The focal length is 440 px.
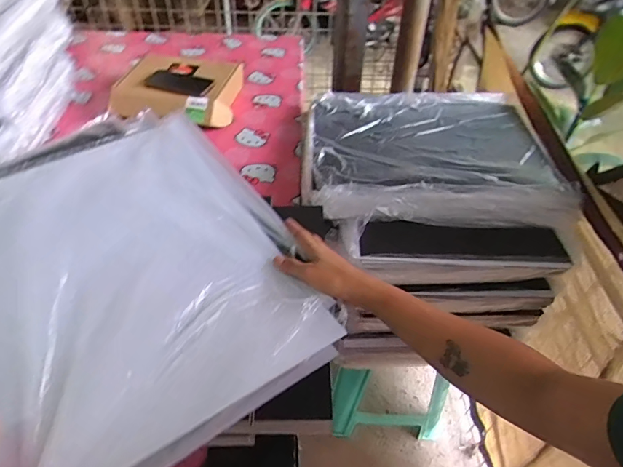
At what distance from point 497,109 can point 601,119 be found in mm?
662

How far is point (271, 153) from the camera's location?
42.00 inches

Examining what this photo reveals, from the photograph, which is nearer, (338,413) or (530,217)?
(530,217)

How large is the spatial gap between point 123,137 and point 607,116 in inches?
62.69

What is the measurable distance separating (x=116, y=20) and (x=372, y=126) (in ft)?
3.776

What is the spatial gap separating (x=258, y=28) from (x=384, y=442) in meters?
1.549

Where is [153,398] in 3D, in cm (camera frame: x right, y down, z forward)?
(-16.2, 16.9, 45.3)

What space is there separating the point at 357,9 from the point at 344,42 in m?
0.217

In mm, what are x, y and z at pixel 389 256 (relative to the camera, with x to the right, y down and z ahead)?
(141, 41, 795)

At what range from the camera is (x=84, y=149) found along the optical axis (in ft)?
2.398

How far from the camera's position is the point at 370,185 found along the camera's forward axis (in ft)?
2.811

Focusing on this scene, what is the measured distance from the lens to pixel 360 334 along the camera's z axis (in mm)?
967

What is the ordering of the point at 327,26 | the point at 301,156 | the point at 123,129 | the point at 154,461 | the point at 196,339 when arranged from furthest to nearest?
the point at 327,26 > the point at 301,156 > the point at 123,129 > the point at 196,339 > the point at 154,461

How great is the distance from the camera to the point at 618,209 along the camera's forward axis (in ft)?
2.889

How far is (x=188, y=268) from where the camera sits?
57.2 centimetres

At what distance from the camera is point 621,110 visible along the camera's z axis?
5.081 ft

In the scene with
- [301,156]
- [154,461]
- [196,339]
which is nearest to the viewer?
[154,461]

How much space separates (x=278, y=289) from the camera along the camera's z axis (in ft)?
1.813

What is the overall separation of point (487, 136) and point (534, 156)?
0.376 feet

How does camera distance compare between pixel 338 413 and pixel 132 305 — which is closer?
pixel 132 305

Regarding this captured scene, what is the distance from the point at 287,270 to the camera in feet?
1.877

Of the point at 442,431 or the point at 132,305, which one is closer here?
the point at 132,305

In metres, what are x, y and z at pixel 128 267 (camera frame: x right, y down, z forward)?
(-0.236, 0.044, 0.569)
